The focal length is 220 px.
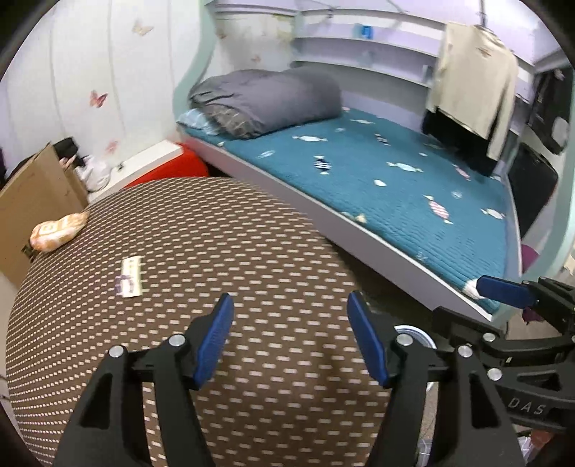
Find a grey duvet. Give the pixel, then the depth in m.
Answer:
(273,97), 1.003 m

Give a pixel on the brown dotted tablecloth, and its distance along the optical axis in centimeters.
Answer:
[230, 252], 21.8 centimeters

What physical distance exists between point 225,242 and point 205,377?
173 millimetres

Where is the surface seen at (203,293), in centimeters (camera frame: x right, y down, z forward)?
(-7.8, 4.8, 18.6)

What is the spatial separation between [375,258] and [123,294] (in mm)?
679

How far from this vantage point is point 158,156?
42.28 inches

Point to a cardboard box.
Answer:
(32, 194)

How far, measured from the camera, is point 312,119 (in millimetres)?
1226

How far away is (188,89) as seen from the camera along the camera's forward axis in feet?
3.697

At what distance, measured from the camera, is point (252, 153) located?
94.1 centimetres

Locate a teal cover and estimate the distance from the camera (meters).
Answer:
(395, 180), 0.812 meters

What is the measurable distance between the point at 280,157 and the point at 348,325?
86.3 centimetres

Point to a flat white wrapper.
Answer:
(130, 277)

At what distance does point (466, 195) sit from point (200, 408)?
1.148m

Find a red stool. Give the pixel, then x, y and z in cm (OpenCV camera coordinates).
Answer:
(173, 167), at (-67.2, -42.0, 110.1)

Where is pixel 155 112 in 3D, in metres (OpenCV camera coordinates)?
(-0.885, -0.848, 1.083)

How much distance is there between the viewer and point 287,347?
0.512 ft

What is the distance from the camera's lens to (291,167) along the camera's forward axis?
855 mm

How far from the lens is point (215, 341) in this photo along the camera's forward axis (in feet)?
0.264

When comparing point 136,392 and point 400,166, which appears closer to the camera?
point 136,392

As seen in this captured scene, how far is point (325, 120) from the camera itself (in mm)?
1298

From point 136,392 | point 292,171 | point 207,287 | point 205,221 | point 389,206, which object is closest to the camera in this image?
point 136,392
